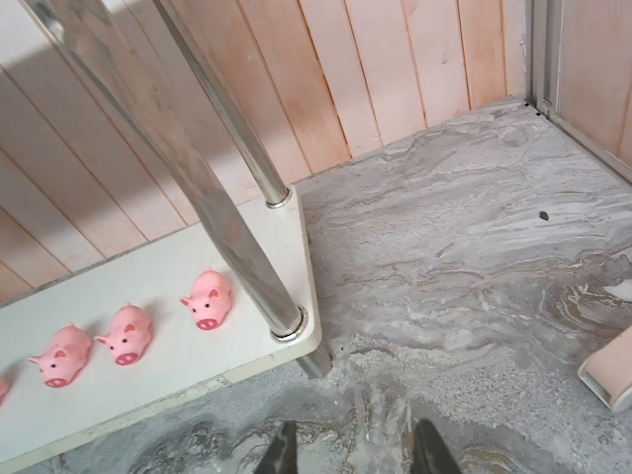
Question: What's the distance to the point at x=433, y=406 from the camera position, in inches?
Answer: 10

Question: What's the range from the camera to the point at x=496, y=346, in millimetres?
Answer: 274

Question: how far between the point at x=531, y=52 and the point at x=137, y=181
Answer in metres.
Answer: 0.57

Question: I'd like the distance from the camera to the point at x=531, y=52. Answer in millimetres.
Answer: 445

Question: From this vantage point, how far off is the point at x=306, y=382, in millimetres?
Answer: 327

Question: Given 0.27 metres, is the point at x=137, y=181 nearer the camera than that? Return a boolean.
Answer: false

